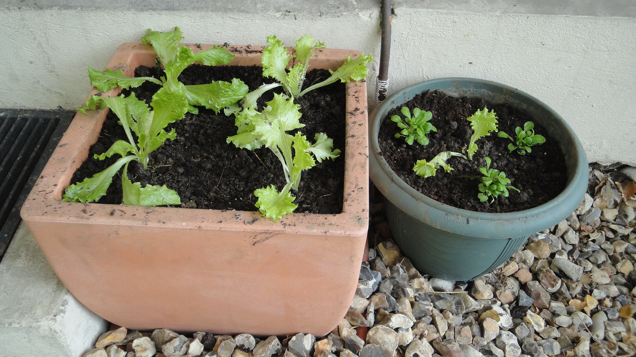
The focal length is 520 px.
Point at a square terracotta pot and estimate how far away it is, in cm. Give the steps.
Position in the image: (204, 241)
Opposite edges: (31, 231), (362, 249)
Span in the image = √((362 − 31)² + (249 − 231)²) = 331 px
True span ≈ 36.7 cm
Distance from the camera = focal length × true span ÷ span in the image = 520 × 36.7 ÷ 331 = 57.7 cm
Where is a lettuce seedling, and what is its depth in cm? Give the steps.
Position in the image: (175, 68)
Opposite edges: (89, 68), (247, 87)
Span in the image = √((247 − 89)² + (87 − 68)²) = 159 px
True span ≈ 20.4 cm
Distance from the camera = focal length × true span ÷ span in the image = 520 × 20.4 ÷ 159 = 66.7 cm
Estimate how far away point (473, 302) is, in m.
0.77
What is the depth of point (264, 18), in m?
0.74
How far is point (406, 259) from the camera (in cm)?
79.6
